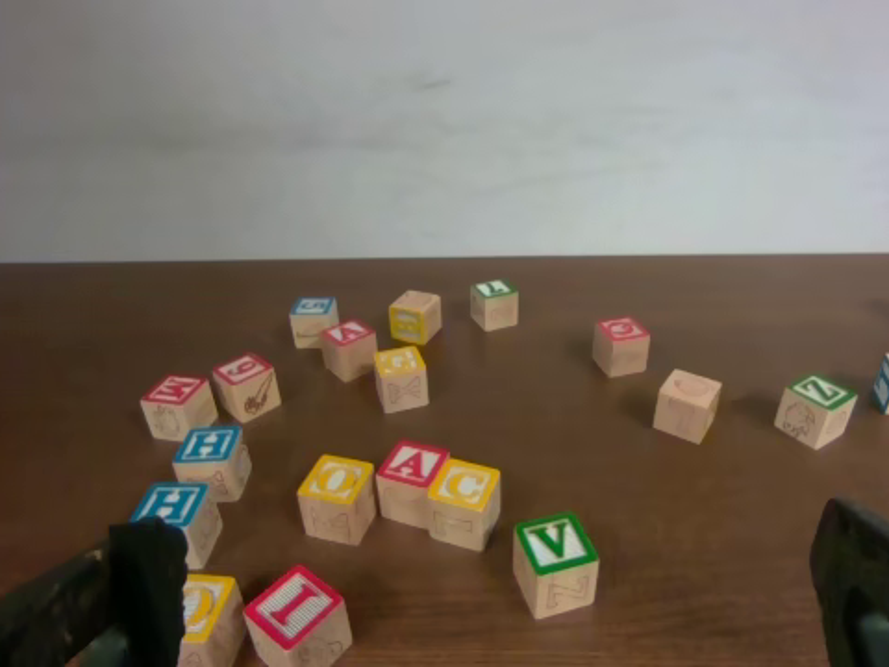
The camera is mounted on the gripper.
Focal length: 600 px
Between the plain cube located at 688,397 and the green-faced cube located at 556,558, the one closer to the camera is the green-faced cube.
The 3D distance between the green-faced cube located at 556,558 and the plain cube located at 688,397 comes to 6 inches.
